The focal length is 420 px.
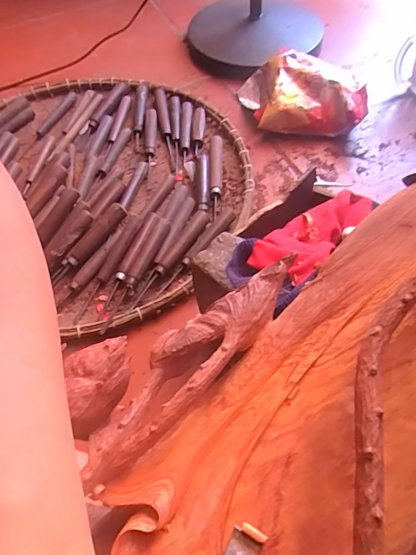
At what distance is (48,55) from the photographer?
3.327 ft

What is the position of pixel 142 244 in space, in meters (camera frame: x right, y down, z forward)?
(-0.089, -0.045, 0.564)

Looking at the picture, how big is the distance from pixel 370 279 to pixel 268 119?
1.688 ft

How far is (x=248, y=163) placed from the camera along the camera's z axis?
0.633m

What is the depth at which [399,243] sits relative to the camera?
22.9cm

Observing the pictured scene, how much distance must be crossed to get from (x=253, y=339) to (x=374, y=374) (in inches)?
3.47

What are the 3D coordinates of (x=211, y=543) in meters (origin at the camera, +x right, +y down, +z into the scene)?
(0.002, 0.124, 0.193)

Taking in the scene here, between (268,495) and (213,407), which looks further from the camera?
(213,407)

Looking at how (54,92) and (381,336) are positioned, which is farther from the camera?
(54,92)

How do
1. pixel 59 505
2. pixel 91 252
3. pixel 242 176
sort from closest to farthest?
1. pixel 59 505
2. pixel 91 252
3. pixel 242 176

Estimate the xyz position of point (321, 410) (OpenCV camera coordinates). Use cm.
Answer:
(5.7, 6.6, 20.7)

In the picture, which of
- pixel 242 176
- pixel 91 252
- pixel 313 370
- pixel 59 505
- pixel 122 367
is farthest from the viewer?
pixel 242 176

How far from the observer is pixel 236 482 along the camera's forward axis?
8.10 inches

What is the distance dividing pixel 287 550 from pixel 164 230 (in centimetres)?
43.5

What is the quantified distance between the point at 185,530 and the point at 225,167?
55.0cm

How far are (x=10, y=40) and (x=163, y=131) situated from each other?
1.857 feet

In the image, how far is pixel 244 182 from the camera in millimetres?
625

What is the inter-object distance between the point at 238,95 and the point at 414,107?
306 mm

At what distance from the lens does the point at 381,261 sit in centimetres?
22.9

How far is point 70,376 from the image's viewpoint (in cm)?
23.3

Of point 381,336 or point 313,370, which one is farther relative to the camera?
point 313,370

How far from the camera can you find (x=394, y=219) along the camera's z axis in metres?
0.243

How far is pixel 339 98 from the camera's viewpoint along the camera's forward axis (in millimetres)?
654
